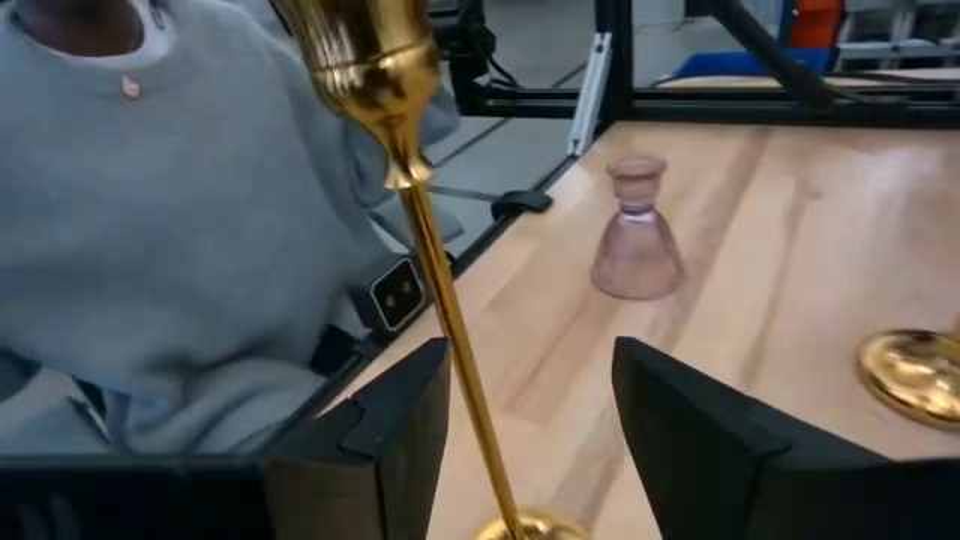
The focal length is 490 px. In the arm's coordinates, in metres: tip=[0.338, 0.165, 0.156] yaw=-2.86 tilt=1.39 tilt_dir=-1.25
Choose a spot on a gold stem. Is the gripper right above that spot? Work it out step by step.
Gold stem: at (501, 482)
Spot straight below the gripper: below the image
Offset right in the image ≈ -0.019 m
Offset up in the image ≈ 0.023 m
Image right, in the arm's axes = (cos(yaw), sin(yaw)) = (cos(-2.86), sin(-2.86)) = (-0.961, -0.278)
Image up, in the arm's axes = (-sin(yaw), cos(yaw)) = (0.278, -0.961)
Move = offset right * image right + offset up * image up = -0.019 * (-0.961, -0.278) + 0.023 * (0.278, -0.961) = (0.025, -0.017) m
Target = tip + move = (0.338, 0.165) + (0.025, -0.017) = (0.363, 0.148) m
Length of the move = sqrt(0.025^2 + (-0.017)^2) = 0.030 m
Lined up (within 0.02 m)? 0.030 >= 0.02, so no
